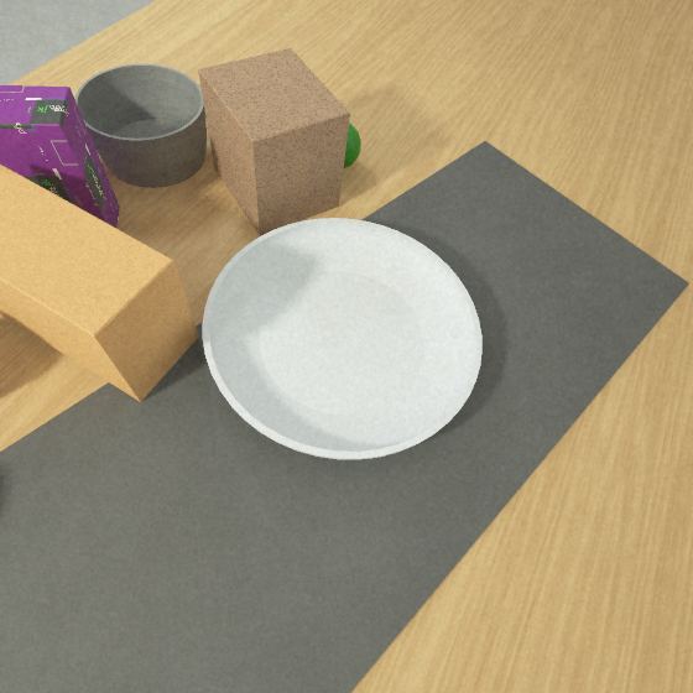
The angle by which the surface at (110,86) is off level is 85 degrees.
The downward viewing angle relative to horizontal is 60 degrees.
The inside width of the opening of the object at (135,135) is 9.1 centimetres.
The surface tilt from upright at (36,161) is 0 degrees.
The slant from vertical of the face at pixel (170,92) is 6 degrees.
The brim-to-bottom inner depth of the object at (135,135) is 4.5 centimetres.
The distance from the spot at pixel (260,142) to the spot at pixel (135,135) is 17.5 centimetres.
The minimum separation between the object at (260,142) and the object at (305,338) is 2.0 centimetres.
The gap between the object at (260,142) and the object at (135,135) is 0.6 centimetres.
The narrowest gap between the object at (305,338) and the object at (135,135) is 10.2 centimetres.
